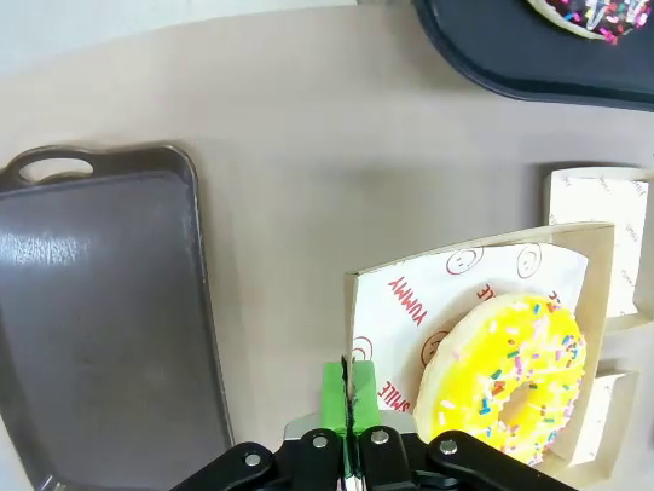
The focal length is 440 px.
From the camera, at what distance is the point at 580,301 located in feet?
0.569

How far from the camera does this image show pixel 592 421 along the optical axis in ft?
1.252

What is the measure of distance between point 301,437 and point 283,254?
10.00 inches

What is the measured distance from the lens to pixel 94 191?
347mm

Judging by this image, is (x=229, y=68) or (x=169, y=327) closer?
(x=229, y=68)

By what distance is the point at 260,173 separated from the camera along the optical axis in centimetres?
34.4

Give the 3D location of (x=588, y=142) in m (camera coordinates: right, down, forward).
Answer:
(0.230, -0.093, 0.333)

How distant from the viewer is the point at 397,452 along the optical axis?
9.4 centimetres

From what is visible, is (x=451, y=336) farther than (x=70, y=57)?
No

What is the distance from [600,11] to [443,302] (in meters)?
0.324

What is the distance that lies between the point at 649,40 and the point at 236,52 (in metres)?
0.389

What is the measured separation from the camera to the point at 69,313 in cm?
36.7

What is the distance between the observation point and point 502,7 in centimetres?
31.1

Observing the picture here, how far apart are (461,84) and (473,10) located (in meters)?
0.067

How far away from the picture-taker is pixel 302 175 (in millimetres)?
344

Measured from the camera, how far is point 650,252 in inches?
13.70

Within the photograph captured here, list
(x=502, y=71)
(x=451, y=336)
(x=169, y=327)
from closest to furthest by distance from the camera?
(x=451, y=336)
(x=502, y=71)
(x=169, y=327)

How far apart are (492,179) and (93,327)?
0.381 meters

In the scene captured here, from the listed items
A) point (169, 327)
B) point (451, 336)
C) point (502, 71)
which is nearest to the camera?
point (451, 336)

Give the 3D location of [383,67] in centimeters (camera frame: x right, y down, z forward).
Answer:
(4.4, -14.2, 32.7)

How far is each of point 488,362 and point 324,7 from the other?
296mm

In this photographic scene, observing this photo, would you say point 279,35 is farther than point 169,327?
No

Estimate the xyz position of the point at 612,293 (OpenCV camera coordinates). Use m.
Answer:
(0.272, 0.045, 0.355)
